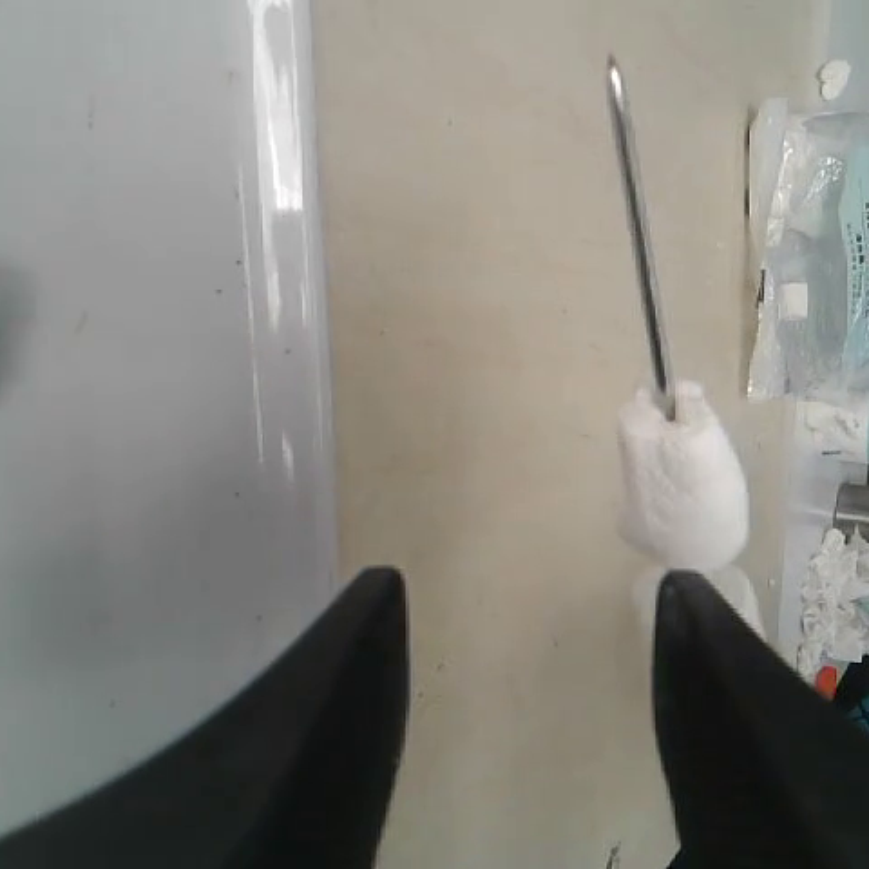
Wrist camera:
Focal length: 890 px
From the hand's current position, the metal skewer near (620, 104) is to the right.
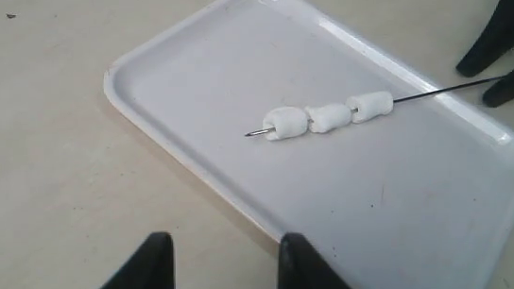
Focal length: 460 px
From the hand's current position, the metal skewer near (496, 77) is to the right.
